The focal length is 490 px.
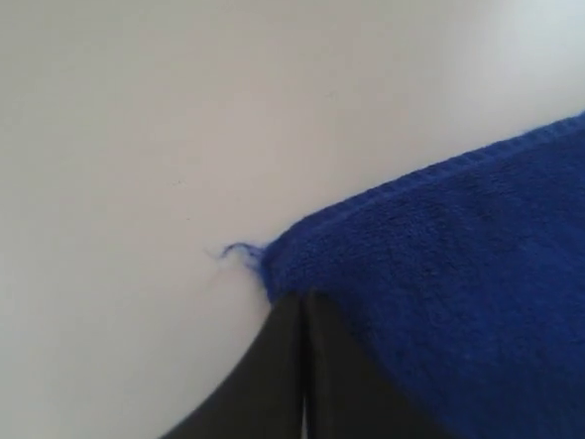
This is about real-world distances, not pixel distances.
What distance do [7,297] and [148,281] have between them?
0.045 m

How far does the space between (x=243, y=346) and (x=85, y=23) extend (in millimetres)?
151

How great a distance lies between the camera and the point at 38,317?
15.8cm

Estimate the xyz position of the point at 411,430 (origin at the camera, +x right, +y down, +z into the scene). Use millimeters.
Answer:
(16, 28, 66)

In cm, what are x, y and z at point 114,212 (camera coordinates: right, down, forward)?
(-6.1, -0.2, 17.0)

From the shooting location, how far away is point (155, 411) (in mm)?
148

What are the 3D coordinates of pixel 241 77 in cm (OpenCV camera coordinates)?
(-2.0, -5.6, 19.0)

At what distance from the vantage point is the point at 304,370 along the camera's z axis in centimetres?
9.5

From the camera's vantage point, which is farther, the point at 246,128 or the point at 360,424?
the point at 246,128

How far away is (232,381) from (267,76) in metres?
0.137

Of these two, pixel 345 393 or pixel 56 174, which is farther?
pixel 56 174

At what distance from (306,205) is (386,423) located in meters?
0.106

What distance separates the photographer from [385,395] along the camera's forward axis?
7.5cm

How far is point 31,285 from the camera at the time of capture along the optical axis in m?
0.162

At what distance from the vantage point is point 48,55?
20.0 cm

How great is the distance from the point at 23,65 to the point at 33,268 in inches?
3.50

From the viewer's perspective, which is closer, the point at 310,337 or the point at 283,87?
the point at 310,337

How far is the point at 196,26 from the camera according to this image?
0.201m

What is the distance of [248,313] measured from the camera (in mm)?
157

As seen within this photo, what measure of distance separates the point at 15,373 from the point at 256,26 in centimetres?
15.2

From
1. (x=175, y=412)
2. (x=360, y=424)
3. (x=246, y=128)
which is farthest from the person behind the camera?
(x=246, y=128)

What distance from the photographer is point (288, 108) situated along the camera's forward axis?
184 mm

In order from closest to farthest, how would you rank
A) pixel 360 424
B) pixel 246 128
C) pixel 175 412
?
pixel 360 424 → pixel 175 412 → pixel 246 128
